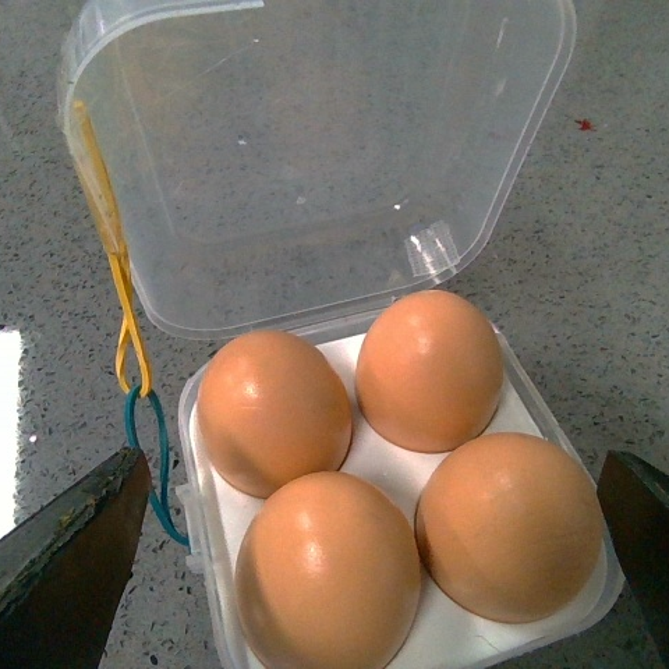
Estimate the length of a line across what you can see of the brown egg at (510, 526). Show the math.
Actual span ≈ 4.2 cm
Opposite edges: (510, 432), (510, 625)
Span in pixels = 625 - 432 = 193 px
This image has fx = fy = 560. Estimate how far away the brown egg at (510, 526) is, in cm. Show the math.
Distance from the camera = focal length * actual span / span in pixels = 560 * 4.2 / 193 = 12.2 cm
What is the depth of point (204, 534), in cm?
14.3
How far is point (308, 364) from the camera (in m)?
0.144
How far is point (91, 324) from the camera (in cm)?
23.1
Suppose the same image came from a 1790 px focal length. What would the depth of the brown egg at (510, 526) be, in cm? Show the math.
Distance from the camera = focal length * actual span / span in pixels = 1790 * 4.2 / 193 = 39.0 cm
